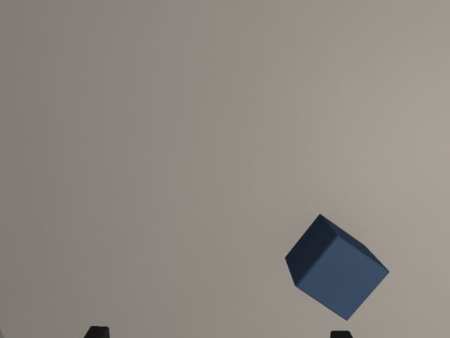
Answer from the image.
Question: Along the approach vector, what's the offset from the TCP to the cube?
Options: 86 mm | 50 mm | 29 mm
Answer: 50 mm

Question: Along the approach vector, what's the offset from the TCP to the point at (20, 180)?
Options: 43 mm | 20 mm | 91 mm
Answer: 91 mm

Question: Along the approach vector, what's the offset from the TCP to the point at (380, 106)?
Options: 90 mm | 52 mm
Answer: 90 mm

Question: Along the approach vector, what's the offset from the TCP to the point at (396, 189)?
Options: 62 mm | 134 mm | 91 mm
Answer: 91 mm

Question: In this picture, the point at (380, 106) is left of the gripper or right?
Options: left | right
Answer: right

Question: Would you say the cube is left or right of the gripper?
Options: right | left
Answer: right

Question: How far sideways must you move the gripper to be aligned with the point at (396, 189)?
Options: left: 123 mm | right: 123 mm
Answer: right: 123 mm

